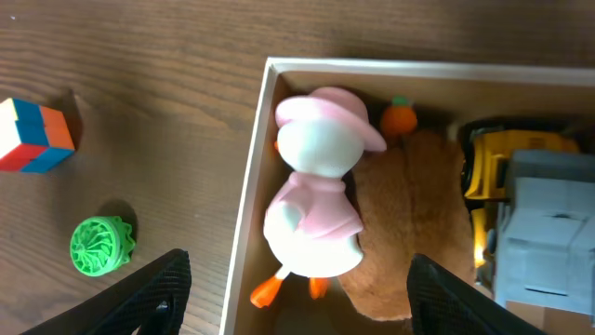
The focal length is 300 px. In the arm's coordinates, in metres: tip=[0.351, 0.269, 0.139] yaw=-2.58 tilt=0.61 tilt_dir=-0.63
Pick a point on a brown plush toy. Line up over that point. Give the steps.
Brown plush toy: pixel (414, 213)
Going straight down, the gripper lands at: (325, 250)
Error right in the picture ≈ 0.044 m
Error up in the picture ≈ 0.019 m
Picture right, in the arm's axes = (cos(yaw), sin(yaw)) = (cos(-2.58), sin(-2.58)) = (-0.846, -0.533)
Picture up, in the arm's axes = (-sin(yaw), cos(yaw)) = (0.533, -0.846)
Move = error right · picture right + error up · picture up = 0.044 · (-0.846, -0.533) + 0.019 · (0.533, -0.846) = (-0.027, -0.040) m
Goal = tip + move = (0.351, 0.269) + (-0.027, -0.040) = (0.324, 0.229) m
Distance to move = √((-0.027)² + (-0.040)²) = 0.048 m
Lined up to begin with (within 0.02 m)? 0.048 ≥ 0.02, so no
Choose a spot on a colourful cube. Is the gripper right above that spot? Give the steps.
Colourful cube: pixel (35, 140)
Going straight down, the gripper lands at: (325, 250)
Error right in the picture ≈ -0.271 m
Error up in the picture ≈ 0.078 m
Picture right, in the arm's axes = (cos(yaw), sin(yaw)) = (cos(-2.58), sin(-2.58)) = (-0.846, -0.533)
Picture up, in the arm's axes = (-sin(yaw), cos(yaw)) = (0.533, -0.846)
Move = error right · picture right + error up · picture up = -0.271 · (-0.846, -0.533) + 0.078 · (0.533, -0.846) = (0.271, 0.078) m
Goal = tip + move = (0.351, 0.269) + (0.271, 0.078) = (0.622, 0.347) m
Distance to move = √(0.271² + 0.078²) = 0.282 m
Lined up (within 0.02 m)? 0.282 ≥ 0.02, so no
